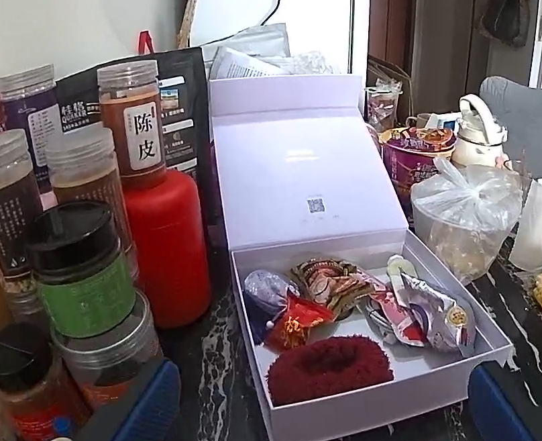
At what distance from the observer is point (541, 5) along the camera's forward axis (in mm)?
1523

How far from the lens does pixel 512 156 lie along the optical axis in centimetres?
83.8

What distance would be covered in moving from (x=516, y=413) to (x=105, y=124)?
376 mm

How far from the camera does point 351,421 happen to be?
299 mm

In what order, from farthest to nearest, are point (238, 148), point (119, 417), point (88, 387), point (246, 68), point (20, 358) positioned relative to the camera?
1. point (246, 68)
2. point (238, 148)
3. point (88, 387)
4. point (20, 358)
5. point (119, 417)

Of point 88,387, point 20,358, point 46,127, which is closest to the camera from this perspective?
point 20,358

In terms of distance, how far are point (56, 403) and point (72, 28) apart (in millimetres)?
543

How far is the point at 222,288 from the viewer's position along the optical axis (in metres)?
0.501

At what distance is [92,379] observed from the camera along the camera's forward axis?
273 mm

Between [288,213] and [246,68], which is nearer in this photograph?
[288,213]

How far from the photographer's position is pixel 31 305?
0.968 ft

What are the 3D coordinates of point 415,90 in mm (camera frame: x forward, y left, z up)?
(3737, -1387, 1302)

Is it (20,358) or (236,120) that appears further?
(236,120)

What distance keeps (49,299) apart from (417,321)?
1.118 feet

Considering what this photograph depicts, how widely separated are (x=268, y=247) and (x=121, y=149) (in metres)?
0.199

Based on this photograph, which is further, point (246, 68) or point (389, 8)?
point (389, 8)

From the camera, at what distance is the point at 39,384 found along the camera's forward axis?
0.842 feet

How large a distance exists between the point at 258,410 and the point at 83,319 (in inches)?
6.93

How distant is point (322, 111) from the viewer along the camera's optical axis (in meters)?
0.602

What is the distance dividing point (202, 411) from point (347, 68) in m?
1.041

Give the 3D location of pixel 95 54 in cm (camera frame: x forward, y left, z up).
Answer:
(62.6, 30.8, 28.7)

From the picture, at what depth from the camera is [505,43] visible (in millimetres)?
1922

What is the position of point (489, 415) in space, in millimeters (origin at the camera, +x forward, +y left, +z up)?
(88, -56, -51)
